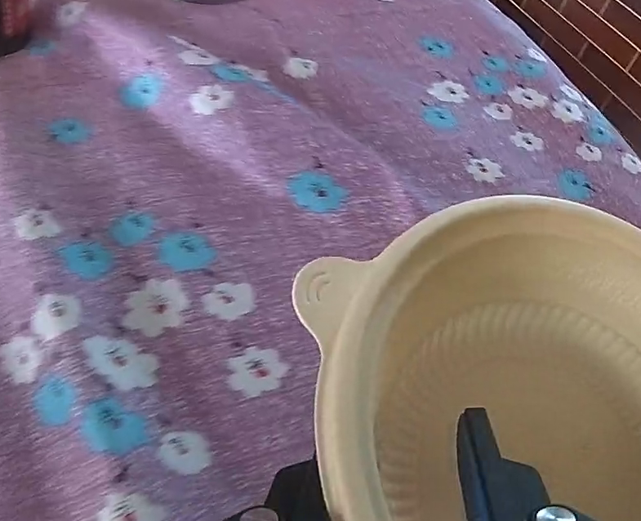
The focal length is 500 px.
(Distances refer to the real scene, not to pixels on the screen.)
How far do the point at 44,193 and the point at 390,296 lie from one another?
175 mm

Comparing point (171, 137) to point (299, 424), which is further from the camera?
point (171, 137)

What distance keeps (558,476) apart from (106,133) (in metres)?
0.247

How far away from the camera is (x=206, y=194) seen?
220 millimetres

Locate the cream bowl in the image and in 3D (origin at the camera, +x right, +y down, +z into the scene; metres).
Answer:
(557, 396), at (0.077, 0.044, 0.147)

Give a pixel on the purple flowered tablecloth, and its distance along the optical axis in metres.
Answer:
(2, 233), 0.190 metres

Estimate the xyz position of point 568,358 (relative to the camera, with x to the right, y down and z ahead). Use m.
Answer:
(0.082, 0.032, 0.151)

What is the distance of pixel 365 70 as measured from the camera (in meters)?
0.302

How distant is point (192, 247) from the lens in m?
0.203

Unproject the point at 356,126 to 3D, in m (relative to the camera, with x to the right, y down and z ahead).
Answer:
(0.018, -0.073, 0.267)

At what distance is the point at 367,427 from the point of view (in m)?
0.092

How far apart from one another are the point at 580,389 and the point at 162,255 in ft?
0.541

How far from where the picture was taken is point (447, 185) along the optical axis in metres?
0.251

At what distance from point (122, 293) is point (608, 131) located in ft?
1.032

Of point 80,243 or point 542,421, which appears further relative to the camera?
point 80,243

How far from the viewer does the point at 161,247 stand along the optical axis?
20.0cm

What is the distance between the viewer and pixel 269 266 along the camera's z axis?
0.666 feet

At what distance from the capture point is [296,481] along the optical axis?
9.1 centimetres

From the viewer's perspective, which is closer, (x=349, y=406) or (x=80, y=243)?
(x=349, y=406)
